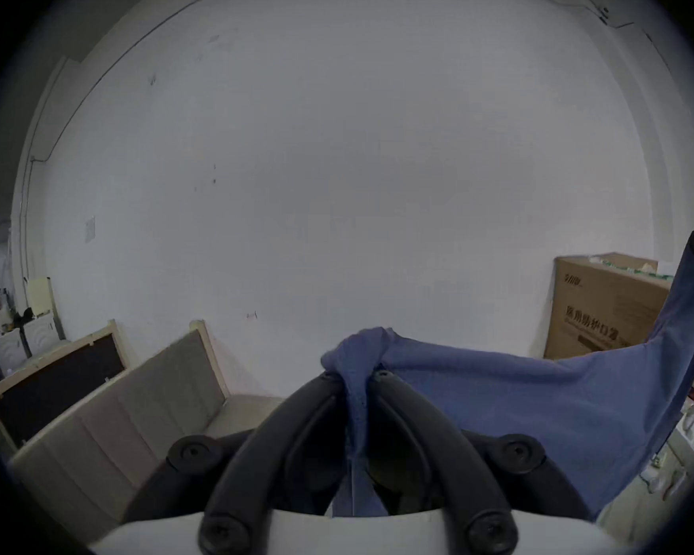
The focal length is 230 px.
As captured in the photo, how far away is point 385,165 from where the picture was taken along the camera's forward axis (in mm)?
668

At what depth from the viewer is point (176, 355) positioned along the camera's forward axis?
2.117 feet

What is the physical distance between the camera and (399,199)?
27.02 inches

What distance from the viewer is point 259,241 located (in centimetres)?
75.5

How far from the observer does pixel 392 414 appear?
71 mm

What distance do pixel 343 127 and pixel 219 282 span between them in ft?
2.410

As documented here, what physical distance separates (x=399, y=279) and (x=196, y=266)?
80.2 cm

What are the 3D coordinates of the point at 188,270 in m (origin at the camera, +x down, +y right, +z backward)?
(-0.022, -0.674, -0.807)

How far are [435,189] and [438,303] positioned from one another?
1.289 ft

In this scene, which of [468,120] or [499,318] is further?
[499,318]

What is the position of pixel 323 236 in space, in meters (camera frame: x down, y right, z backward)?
(-0.133, -0.079, -0.732)

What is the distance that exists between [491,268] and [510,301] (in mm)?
170

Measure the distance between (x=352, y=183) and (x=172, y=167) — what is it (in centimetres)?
81.6

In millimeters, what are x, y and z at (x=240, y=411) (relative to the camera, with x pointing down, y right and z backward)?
(569, -455, -786)

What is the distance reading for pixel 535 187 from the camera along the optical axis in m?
0.617

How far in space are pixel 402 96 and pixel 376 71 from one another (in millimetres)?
148

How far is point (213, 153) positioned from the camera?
703 millimetres

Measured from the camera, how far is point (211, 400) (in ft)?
2.492

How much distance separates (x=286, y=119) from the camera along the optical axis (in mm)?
660
